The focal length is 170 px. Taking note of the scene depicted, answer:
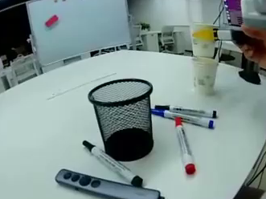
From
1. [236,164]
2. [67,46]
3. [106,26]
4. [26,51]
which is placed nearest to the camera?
[236,164]

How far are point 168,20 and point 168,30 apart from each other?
31.68 inches

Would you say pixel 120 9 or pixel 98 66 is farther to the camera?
pixel 120 9

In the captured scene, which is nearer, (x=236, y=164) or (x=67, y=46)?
(x=236, y=164)

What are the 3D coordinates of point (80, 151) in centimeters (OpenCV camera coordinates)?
(-9.0, 8.7, 27.1)

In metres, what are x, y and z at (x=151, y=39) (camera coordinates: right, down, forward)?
(0.470, -1.563, 4.180)

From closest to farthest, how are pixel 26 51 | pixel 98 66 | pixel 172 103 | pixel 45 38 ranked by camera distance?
pixel 172 103 < pixel 98 66 < pixel 45 38 < pixel 26 51

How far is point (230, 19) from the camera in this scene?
2.252ft

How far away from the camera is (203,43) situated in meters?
0.354

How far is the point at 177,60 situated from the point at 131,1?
239.04 inches

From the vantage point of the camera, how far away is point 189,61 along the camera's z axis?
0.792m

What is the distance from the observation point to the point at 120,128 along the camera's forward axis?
0.214 m

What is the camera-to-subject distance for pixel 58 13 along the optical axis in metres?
1.165

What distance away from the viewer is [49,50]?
3.976 feet

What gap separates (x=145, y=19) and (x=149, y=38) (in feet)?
6.147

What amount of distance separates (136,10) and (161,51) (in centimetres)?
240.7

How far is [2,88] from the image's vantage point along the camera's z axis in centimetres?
238.2

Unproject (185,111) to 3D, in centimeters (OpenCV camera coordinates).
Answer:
(10.8, 2.1, 33.5)

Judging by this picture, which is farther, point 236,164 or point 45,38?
point 45,38

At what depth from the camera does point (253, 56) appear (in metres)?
0.282

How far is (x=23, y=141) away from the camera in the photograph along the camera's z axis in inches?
12.73

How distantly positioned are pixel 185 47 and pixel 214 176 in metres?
5.025

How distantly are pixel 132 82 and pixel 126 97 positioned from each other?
26mm
